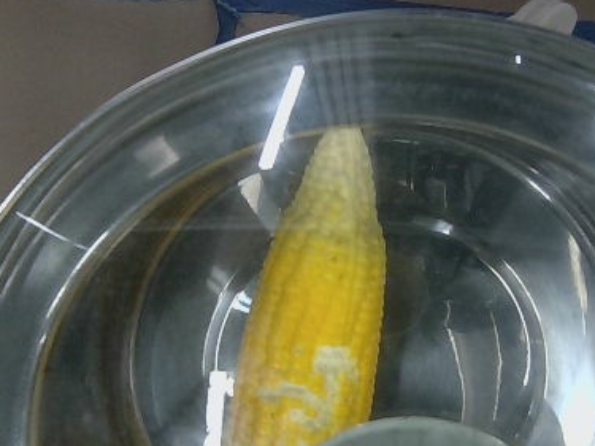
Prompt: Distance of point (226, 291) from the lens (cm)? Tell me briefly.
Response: Point (226, 291) lies at roughly 27.3 centimeters from the camera.

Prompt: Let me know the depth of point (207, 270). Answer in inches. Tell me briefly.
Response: Measured from the camera, point (207, 270) is 10.6 inches away.

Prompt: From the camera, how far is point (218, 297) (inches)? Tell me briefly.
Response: Along the camera's viewing axis, point (218, 297) is 10.7 inches out.

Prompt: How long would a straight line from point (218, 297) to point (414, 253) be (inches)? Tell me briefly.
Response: The distance separating point (218, 297) and point (414, 253) is roughly 3.0 inches.

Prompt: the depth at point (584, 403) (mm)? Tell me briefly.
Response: Looking through the camera, point (584, 403) is about 275 millimeters away.

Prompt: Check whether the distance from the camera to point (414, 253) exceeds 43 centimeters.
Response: Nope.

